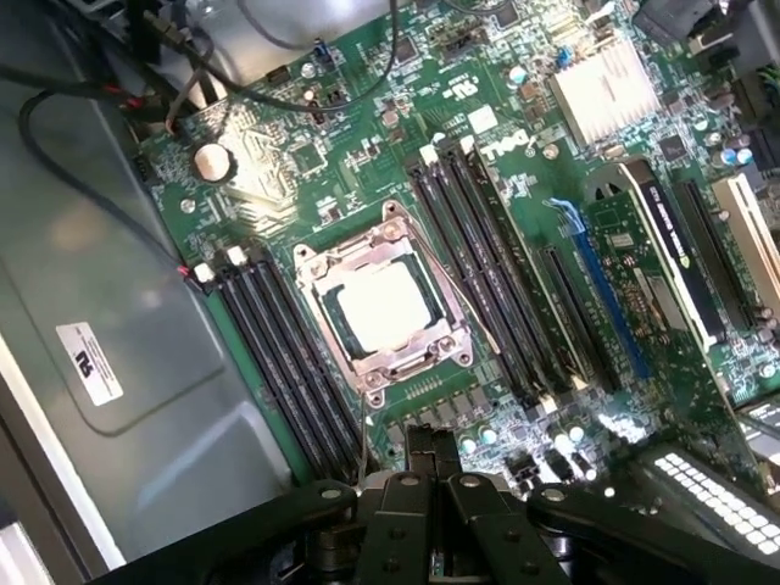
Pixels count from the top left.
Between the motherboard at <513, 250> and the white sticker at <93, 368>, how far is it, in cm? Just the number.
20.0

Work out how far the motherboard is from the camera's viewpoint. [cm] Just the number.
25.8

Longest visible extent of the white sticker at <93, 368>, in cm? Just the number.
3.0

